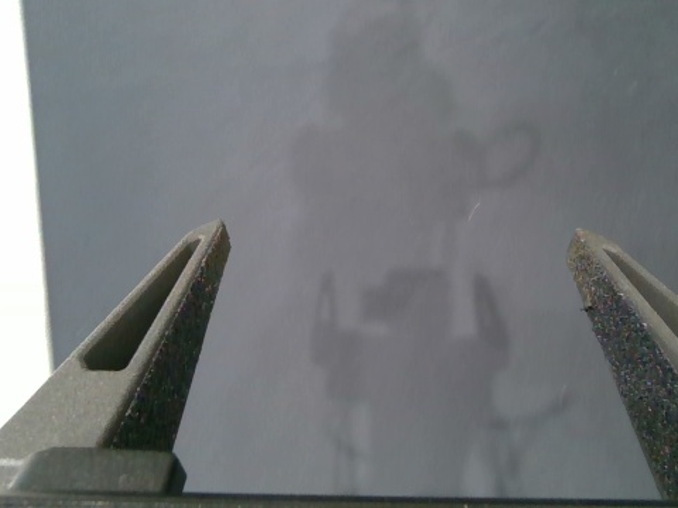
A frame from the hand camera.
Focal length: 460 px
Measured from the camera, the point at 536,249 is 0.299 meters away.
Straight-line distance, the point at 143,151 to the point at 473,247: 0.247 meters.
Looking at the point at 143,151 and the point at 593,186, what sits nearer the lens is the point at 593,186.
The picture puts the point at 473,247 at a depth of 0.305 meters.
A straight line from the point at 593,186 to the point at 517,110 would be 0.071 meters long.
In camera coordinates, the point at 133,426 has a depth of 0.074 meters.
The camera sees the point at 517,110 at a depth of 0.302 meters.
